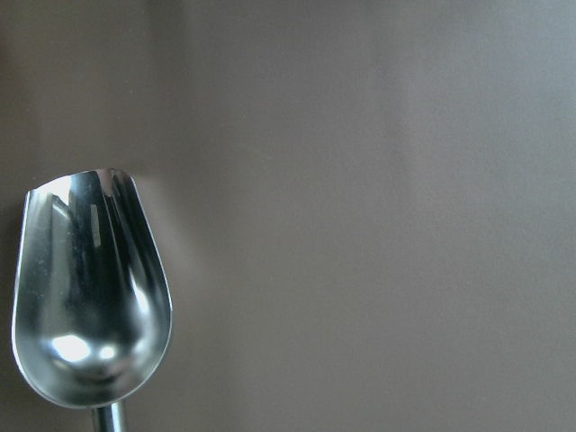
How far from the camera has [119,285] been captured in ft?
0.866

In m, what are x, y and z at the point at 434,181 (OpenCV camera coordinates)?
(0.100, -0.023, 0.287)

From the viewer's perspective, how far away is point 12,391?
284 mm

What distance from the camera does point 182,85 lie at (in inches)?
11.09

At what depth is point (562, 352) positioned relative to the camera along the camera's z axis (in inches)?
11.50

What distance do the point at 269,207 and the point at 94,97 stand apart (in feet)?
0.456

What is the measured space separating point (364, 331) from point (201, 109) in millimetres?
189

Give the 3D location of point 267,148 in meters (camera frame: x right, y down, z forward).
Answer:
(-0.015, -0.045, 0.284)

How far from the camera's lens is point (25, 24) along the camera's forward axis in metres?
0.278

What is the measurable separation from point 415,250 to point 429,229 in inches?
0.69

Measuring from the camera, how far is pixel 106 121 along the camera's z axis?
281mm

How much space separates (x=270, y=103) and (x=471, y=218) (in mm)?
159

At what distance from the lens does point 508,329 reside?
0.291 meters

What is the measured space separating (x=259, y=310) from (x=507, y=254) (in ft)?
0.578

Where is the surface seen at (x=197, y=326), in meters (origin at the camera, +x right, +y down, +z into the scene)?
(-0.063, 0.077, 0.287)

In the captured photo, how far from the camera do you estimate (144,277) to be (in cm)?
26.5

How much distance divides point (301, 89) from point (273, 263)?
0.395 ft

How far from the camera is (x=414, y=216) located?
0.287m
